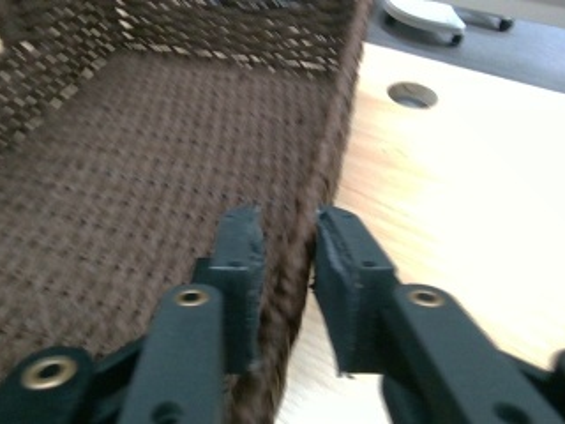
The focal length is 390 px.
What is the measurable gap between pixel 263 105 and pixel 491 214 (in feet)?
0.63

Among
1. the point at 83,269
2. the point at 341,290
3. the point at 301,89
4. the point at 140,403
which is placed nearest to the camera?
the point at 140,403

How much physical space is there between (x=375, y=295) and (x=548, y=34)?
2.33 m

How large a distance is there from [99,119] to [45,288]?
0.514 feet

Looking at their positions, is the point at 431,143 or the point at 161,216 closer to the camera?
the point at 161,216

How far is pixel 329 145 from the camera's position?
15.3 centimetres

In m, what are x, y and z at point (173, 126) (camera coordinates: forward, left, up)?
(0.304, 0.088, 0.069)

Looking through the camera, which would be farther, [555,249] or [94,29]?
[94,29]

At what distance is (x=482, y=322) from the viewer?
231 mm

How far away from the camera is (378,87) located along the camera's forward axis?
15.58 inches

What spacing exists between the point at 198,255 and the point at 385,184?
0.16 m

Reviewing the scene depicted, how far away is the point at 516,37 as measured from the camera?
1.84 m

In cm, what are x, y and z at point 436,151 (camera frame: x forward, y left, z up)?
(33.4, -13.0, 5.1)

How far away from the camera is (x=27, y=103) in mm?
286

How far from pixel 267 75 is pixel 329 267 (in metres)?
0.29

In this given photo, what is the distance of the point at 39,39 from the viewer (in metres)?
0.29

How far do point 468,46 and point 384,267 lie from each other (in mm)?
2005

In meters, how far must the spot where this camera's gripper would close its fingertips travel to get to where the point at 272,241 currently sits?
0.12

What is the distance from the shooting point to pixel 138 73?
34.9cm

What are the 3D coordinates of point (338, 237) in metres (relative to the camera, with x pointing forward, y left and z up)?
(0.090, -0.013, -0.006)

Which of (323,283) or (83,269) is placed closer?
(323,283)

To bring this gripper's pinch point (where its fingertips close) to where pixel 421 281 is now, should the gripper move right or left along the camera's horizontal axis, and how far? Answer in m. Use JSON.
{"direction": "right", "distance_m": 0.086}

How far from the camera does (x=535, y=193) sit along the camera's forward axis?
307mm

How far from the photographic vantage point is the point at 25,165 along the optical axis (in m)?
0.27

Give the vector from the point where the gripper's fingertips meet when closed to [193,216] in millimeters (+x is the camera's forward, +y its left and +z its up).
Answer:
(133, 58, 4)

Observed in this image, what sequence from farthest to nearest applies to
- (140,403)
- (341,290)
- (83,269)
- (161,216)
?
(161,216), (83,269), (341,290), (140,403)

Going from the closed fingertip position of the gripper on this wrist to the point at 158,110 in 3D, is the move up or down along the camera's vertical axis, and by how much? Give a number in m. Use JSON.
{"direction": "up", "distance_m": 0.092}
